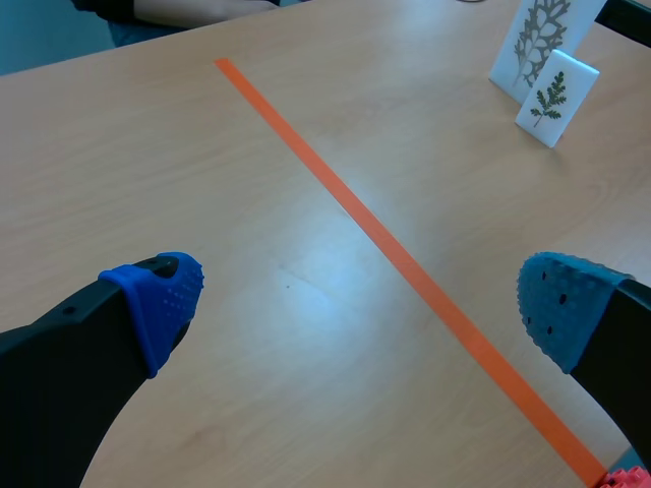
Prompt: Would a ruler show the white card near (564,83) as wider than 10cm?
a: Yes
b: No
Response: b

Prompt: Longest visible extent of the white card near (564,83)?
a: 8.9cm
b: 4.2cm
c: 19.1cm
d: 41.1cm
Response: a

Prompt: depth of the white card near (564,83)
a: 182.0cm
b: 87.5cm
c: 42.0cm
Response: c

